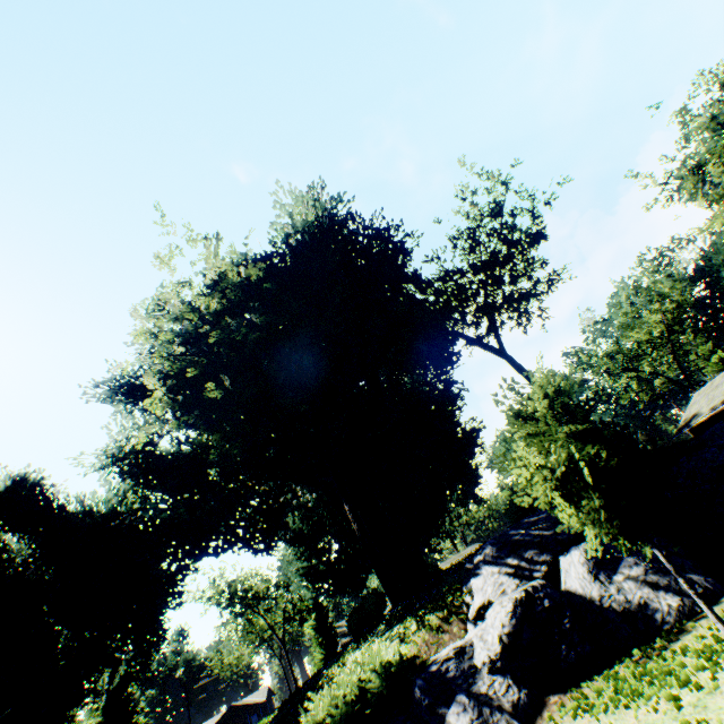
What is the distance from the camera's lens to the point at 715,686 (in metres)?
4.71

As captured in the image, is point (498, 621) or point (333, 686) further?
point (333, 686)

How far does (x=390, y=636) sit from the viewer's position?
11.3 meters

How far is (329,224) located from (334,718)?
22.3m

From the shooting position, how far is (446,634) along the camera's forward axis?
980 cm

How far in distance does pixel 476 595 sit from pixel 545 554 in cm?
214

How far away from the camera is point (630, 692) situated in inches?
224

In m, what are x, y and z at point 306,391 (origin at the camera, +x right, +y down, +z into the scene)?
(-3.82, 2.04, 24.67)

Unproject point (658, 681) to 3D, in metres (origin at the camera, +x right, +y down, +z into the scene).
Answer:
(4.56, 4.91, 5.56)

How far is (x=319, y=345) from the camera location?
28.2m

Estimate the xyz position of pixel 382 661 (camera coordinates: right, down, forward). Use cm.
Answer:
(48, 686, 830)

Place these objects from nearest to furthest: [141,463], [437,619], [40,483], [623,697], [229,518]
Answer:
[623,697], [437,619], [229,518], [141,463], [40,483]

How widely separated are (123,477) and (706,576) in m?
30.3

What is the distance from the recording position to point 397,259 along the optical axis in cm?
2214

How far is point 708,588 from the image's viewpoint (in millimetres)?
7312

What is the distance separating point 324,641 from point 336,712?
62.4 metres

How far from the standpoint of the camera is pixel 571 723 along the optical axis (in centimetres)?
596

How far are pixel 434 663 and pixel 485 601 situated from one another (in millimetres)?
1984

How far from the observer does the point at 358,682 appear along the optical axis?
27.1 ft

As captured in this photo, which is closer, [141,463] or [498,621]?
[498,621]

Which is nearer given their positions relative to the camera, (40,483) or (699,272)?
(40,483)

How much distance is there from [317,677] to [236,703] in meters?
84.0

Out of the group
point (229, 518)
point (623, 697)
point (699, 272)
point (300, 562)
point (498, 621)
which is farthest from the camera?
point (699, 272)
